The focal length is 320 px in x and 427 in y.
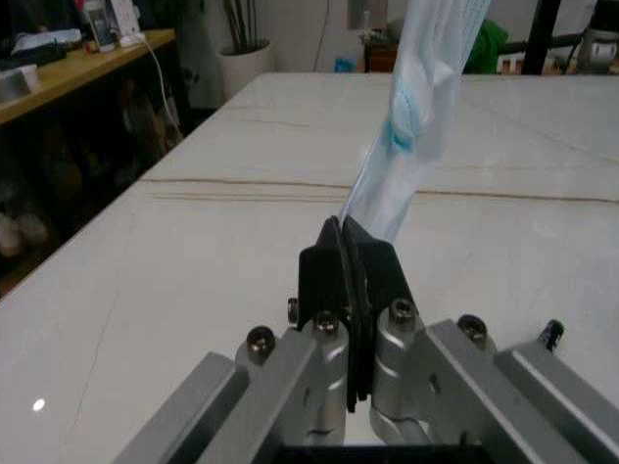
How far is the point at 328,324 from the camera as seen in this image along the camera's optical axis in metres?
0.087

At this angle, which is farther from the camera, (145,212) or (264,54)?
(264,54)

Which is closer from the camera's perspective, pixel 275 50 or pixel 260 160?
pixel 260 160

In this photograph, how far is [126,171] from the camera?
1.833 meters

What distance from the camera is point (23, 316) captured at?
282 millimetres

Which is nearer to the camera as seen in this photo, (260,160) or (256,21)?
(260,160)

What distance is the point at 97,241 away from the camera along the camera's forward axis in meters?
0.347

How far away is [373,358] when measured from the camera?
9.5cm

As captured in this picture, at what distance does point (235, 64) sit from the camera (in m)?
1.975

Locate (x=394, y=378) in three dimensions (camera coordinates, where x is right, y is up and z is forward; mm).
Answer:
(24, -31, 89)

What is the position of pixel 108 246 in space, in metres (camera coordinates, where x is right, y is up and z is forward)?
(-0.219, -0.012, 0.340)

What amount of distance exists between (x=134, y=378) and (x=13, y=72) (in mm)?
1082

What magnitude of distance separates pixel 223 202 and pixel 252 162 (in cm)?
7.7

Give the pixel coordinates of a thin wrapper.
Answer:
(422,115)

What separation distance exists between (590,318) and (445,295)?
0.096m

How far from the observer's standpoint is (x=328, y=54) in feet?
7.110

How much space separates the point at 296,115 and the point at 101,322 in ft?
1.192

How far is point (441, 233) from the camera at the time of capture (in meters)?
0.298
